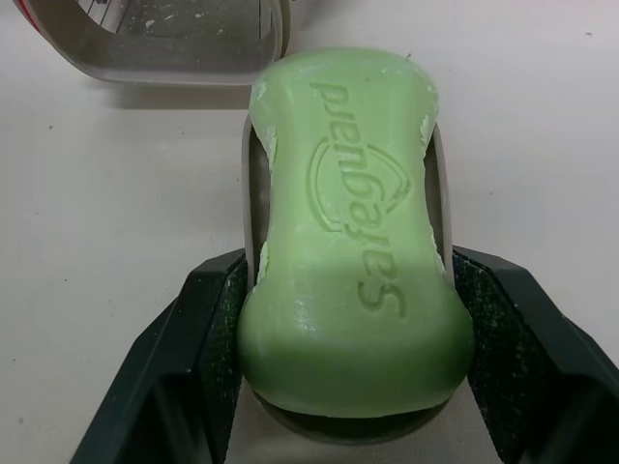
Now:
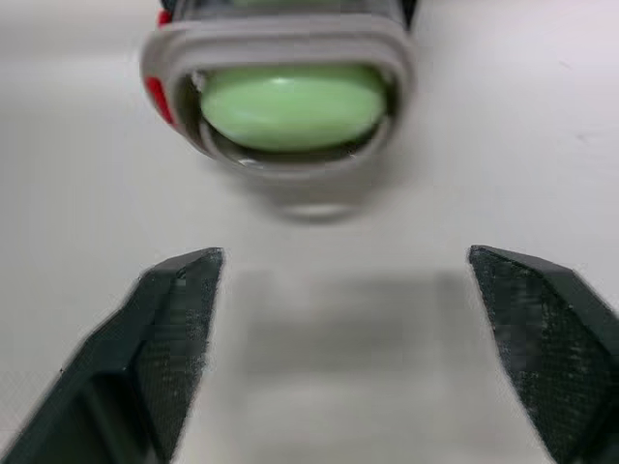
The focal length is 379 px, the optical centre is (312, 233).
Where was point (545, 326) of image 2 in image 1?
on the gripper
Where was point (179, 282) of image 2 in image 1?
on the gripper
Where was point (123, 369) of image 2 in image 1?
on the gripper
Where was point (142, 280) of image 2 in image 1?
on the gripper
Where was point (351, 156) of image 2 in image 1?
moved
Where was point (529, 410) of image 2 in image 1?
on the gripper
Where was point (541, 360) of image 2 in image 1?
on the gripper
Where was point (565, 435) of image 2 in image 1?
on the gripper
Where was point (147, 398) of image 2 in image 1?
on the gripper
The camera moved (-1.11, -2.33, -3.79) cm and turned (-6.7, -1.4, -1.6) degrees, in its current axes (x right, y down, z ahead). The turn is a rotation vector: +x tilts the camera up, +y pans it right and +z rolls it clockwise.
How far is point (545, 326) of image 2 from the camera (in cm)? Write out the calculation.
Same point in image 1: it moves with the camera, so can't triangulate
Depth ~ 7.1 cm
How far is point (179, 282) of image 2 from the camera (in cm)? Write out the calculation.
Same point in image 1: it moves with the camera, so can't triangulate
Depth ~ 7.5 cm
